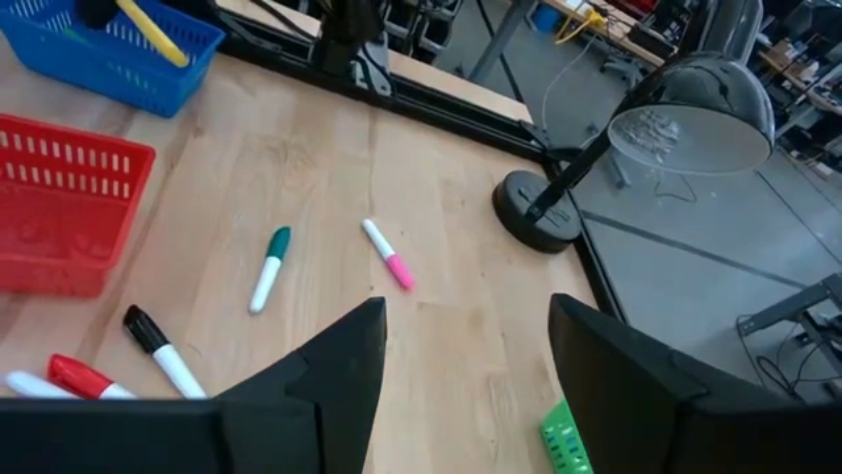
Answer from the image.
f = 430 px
Give the end-effector-frame move to the white marker located at x=30, y=386, all three parts. Answer in cm. Answer in JSON. Use signs: + is left and down and forward.
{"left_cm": 23.7, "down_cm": 10.9, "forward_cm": 10.1}

Give the end-effector-frame move to the black cap located at x=138, y=323, all three parts. Answer in cm. Answer in JSON. Use signs: + is left and down and forward.
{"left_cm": 20.3, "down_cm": 9.8, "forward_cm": 15.0}

Please say distance from gripper finger tip until the green marker located at x=279, y=242. Answer in cm. Answer in JSON.
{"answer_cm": 29.7}

